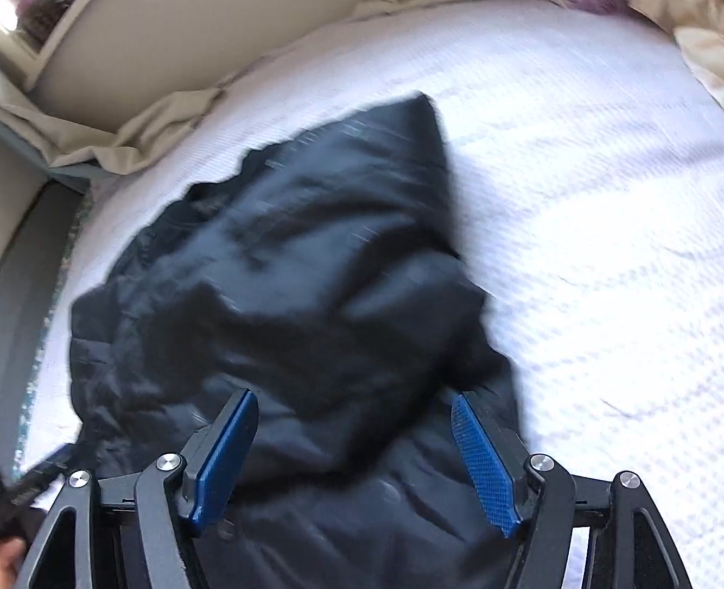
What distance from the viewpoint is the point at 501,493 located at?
0.214ft

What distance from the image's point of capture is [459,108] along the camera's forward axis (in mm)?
258

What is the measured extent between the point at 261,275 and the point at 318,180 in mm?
57

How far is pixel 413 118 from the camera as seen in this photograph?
0.175m

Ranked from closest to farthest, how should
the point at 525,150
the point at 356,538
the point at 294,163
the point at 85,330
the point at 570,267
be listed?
the point at 356,538 < the point at 570,267 < the point at 294,163 < the point at 525,150 < the point at 85,330

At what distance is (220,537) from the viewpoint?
15.2cm

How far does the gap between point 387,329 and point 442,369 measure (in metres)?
0.030

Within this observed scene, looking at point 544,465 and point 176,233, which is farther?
point 176,233

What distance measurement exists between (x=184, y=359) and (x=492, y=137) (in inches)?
10.63

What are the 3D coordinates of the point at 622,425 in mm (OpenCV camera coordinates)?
(122, 58, 111)

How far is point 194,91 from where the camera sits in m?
0.620

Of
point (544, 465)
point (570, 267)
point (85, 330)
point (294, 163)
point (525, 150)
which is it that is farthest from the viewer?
point (85, 330)

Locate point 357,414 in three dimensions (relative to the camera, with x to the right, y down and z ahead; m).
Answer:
(-0.002, 0.051, 0.135)

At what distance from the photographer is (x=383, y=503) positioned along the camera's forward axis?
124 millimetres

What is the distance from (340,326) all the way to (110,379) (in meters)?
0.226

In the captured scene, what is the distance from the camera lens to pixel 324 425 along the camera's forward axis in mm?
138

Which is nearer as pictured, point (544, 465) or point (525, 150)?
point (544, 465)

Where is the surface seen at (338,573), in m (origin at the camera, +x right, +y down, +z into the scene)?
(-0.010, 0.128, 0.114)

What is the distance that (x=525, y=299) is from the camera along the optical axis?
166 millimetres

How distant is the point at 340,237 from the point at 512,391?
0.103m

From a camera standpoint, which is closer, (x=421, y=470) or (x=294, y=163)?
(x=421, y=470)

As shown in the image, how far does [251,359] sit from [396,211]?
10.1 centimetres

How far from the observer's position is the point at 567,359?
0.140 meters
